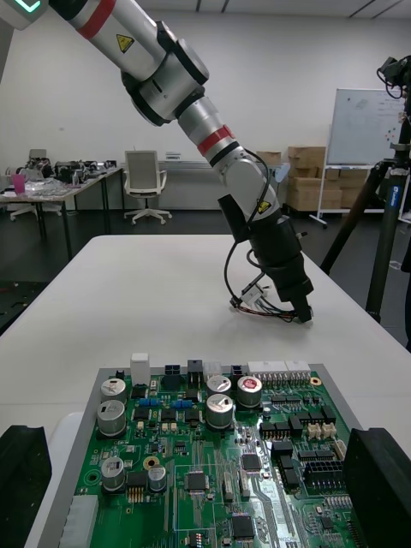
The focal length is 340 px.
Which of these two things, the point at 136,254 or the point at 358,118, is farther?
the point at 358,118

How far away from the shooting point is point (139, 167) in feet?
14.101

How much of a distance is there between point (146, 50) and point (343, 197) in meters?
4.666

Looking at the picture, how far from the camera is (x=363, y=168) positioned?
4305mm

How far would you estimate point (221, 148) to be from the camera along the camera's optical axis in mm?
581

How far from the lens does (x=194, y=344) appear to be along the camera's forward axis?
0.577m

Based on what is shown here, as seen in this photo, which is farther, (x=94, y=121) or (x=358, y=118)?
(x=94, y=121)

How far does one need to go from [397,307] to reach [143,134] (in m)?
3.725

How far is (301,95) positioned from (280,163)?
3.038 feet

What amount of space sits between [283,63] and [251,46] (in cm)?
48.4

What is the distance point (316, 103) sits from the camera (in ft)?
15.086

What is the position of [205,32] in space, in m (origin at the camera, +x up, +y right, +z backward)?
(3.082, 0.066, -4.222)

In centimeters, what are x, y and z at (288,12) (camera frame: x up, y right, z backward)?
(333.7, 111.0, -422.5)

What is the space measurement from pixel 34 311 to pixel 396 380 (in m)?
0.663

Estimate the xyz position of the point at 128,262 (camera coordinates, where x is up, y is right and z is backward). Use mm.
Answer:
(36, -209, -979)

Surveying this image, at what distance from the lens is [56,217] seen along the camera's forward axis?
15.001 feet

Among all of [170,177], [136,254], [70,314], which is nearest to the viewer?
[70,314]

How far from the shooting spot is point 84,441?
21.3 centimetres

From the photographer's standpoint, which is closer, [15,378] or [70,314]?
[15,378]

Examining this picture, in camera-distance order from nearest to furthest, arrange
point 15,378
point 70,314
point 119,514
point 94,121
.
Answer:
point 119,514, point 15,378, point 70,314, point 94,121

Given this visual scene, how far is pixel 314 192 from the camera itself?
4.613m

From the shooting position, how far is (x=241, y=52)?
4330 mm

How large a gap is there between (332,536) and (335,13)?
5628 millimetres
